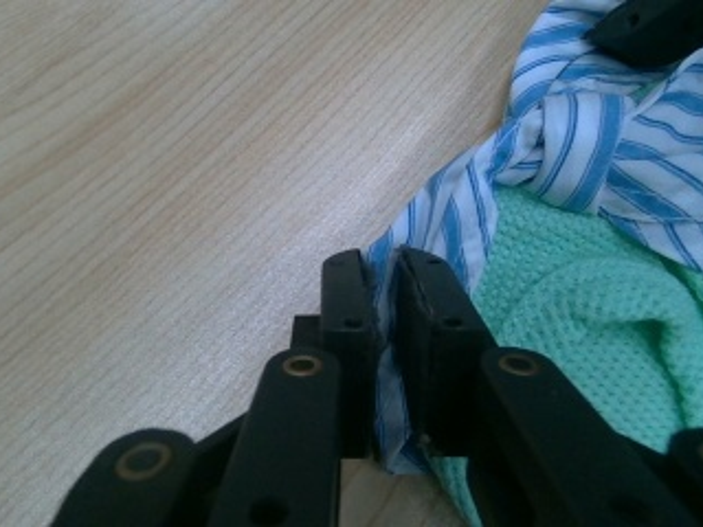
The additional distance from the camera to the spot at (493, 73), beyond the spot at (646, 51), is 2.7 centimeters.
The estimated depth of the spot at (504, 157) from the camera is 9.7 centimeters.
The camera sees the spot at (148, 170) at a depth of 11.6 centimeters.
The straight-line distance between the spot at (93, 157) and the spot at (148, 170) is 1.4 centimeters.
The range from the camera to the spot at (93, 157) is 11.6 centimeters.
In this photo, of the spot at (363, 352) and the spot at (317, 251), the one closer to the camera is the spot at (363, 352).
The vector from the spot at (363, 352) to the spot at (646, 51) has a length of 9.1 centimeters.
Taking depth into account, the spot at (317, 251) and the spot at (493, 73) are 7.0 centimeters apart.
